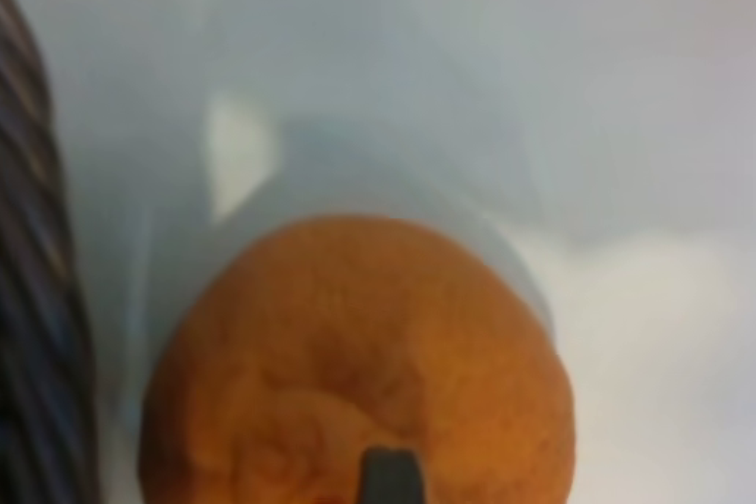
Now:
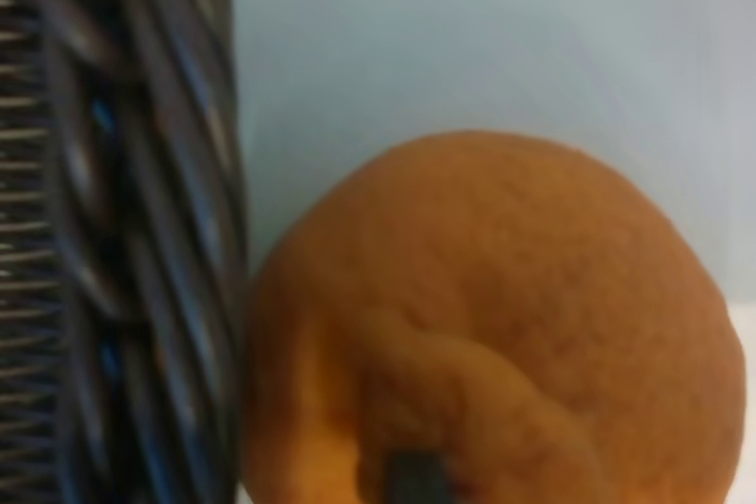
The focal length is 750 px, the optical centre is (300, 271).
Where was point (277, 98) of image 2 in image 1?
[155, 207]
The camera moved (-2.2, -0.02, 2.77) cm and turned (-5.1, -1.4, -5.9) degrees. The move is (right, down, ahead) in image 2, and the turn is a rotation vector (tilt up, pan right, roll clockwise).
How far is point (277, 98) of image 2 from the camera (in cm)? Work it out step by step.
Match in image 1: (155, 207)
Lens distortion: small
Corrected for the turn = (155, 207) rotated by (5.1, 1.4, 5.9) degrees = (183, 126)
Shift in x = 183 - 277 = -94 px
Pixels from centre = 183 - 300 = -117 px
Depth = (focal length * move right - pixels from centre * move ahead) / shift = (750 * (-2.2) - (-117) * 2.77) / (-94) = (-1650 - (-324.09)) / (-94) = -1325.91 / (-94) = 14.1 cm
